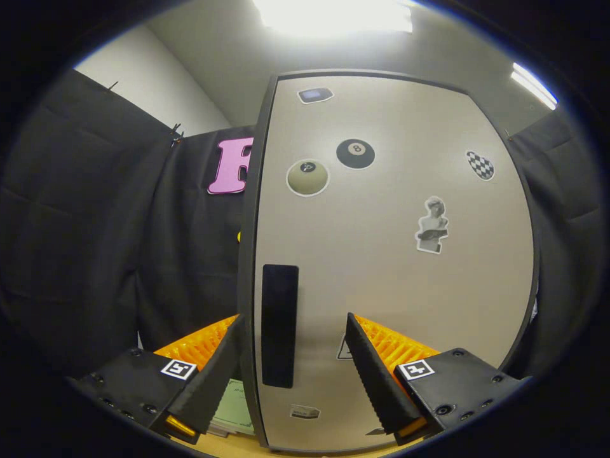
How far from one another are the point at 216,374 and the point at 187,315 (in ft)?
2.474

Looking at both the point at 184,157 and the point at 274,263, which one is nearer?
the point at 274,263

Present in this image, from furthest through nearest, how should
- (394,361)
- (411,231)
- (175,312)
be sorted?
1. (175,312)
2. (411,231)
3. (394,361)

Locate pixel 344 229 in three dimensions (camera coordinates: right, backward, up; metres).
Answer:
(0.035, -0.177, -0.001)

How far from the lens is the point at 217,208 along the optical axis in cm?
70.6

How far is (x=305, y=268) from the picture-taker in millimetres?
172

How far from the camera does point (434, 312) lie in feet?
0.486

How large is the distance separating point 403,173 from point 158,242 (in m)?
0.881

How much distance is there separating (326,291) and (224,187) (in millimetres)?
646

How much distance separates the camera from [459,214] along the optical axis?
16.5cm

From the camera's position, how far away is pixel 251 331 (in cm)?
15.6

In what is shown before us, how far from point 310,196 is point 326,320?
0.129m

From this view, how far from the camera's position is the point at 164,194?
2.380 feet

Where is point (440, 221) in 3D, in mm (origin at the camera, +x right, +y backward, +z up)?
(134, -167, 10)

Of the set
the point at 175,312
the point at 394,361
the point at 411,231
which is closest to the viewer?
the point at 394,361

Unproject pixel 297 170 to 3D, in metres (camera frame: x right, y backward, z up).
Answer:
(-0.007, -0.197, 0.068)

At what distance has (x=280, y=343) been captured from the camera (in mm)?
151

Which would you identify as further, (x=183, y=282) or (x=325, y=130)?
(x=183, y=282)

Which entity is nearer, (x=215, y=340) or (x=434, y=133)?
(x=215, y=340)

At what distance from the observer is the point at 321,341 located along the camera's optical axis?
154 mm

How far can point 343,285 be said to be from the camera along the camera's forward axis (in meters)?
0.166

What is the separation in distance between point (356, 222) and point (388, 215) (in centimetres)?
3.2

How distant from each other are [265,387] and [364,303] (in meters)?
0.139
